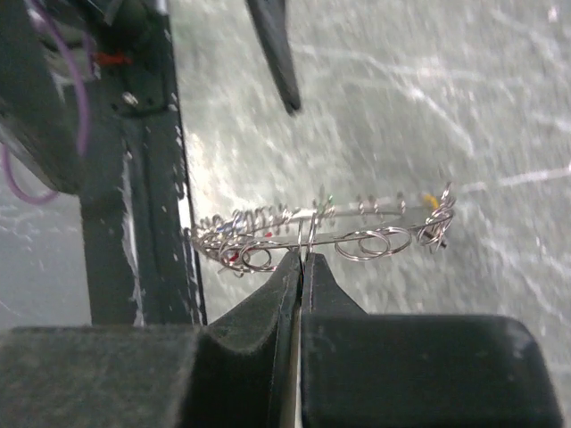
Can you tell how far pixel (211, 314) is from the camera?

approx. 42.0 centimetres

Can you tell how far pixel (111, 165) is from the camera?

approx. 44.2 centimetres

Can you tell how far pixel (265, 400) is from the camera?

approx. 5.9 centimetres

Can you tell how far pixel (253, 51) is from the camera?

approx. 44.1 centimetres

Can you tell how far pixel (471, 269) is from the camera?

approx. 39.2 centimetres

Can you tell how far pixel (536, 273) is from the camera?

approx. 38.4 centimetres

